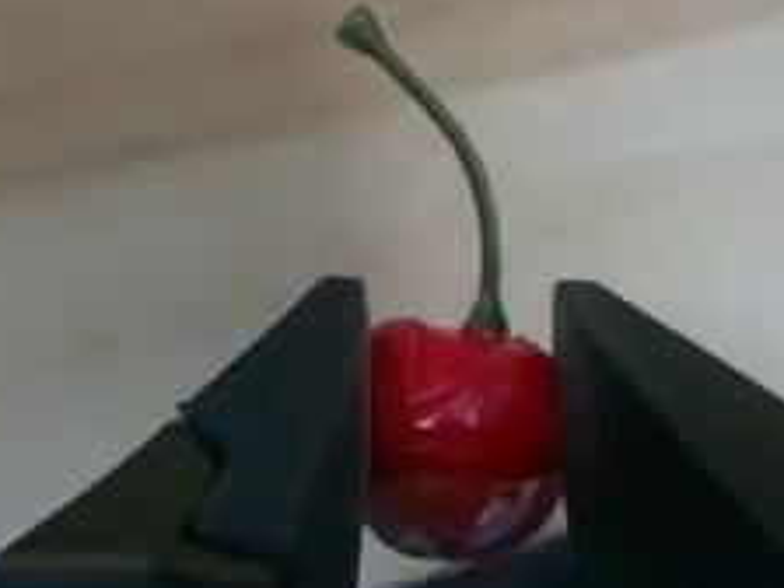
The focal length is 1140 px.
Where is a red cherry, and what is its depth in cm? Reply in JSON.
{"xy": [463, 414], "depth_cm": 10.2}
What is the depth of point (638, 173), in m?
0.14
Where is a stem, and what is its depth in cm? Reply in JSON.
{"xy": [379, 47], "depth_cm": 12.4}
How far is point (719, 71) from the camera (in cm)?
14.3
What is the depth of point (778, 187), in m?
0.15
